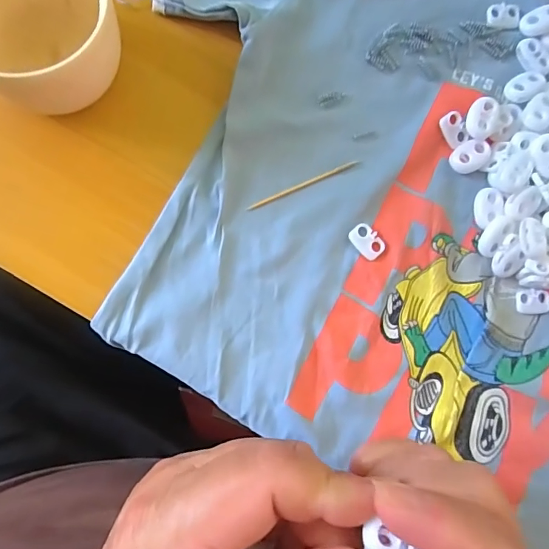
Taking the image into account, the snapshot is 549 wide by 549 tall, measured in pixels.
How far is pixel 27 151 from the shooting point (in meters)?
0.207

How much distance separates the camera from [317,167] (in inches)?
8.81

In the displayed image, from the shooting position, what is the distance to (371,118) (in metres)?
0.231

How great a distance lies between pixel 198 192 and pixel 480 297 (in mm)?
153

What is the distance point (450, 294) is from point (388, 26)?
145mm

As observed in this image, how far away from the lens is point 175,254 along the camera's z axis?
0.212m

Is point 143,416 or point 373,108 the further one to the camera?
point 143,416

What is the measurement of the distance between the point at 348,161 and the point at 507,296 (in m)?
0.109

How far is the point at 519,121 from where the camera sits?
23.6 centimetres

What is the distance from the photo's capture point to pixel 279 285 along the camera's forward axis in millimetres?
219

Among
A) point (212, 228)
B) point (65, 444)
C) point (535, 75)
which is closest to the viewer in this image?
point (212, 228)

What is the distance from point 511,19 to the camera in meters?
0.245

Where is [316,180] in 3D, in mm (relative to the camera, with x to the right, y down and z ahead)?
(21, -47, 224)

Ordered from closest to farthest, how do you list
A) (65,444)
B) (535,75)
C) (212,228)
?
(212,228) → (535,75) → (65,444)

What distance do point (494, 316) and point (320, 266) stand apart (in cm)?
9.3

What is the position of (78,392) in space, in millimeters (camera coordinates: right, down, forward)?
(-127, 76, 291)

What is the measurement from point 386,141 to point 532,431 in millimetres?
165

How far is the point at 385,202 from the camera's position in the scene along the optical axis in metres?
0.229

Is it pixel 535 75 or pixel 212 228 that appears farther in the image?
pixel 535 75

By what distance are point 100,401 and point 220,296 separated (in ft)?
0.452

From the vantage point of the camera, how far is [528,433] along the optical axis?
0.229m

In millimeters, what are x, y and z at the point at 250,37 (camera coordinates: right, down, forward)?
(-11, -113, 214)

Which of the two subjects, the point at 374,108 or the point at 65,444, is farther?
the point at 65,444
